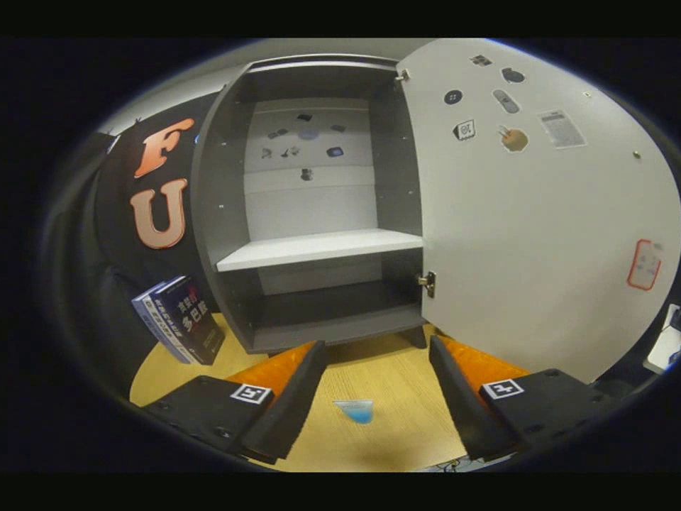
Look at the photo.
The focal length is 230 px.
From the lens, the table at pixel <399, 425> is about 0.287 metres away.
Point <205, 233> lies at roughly 0.319 metres from the camera.
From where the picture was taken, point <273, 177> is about 0.590 metres away.
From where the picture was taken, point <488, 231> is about 0.254 metres away.
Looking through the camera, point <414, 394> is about 0.363 metres away.
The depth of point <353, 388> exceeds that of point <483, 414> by 0.351 metres.
